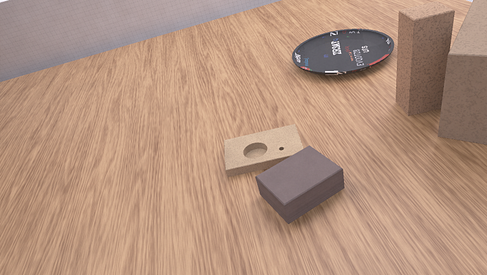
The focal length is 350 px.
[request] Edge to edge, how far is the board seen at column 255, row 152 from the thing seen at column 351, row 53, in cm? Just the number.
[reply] 11
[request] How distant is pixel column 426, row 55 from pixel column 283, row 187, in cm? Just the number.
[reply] 18
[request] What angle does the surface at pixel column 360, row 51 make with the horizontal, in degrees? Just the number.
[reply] 0
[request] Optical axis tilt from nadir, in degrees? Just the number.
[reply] 55
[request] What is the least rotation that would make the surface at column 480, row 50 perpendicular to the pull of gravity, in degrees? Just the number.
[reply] 0
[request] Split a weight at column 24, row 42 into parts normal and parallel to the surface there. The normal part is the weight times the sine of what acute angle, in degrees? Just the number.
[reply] 0
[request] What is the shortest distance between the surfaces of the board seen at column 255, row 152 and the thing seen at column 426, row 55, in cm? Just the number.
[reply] 11
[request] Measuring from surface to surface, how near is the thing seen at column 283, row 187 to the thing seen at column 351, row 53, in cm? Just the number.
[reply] 15
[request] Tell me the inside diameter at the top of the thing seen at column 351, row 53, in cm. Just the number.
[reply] 13
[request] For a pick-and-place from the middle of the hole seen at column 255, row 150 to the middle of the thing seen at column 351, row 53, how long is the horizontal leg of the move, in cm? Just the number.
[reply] 22
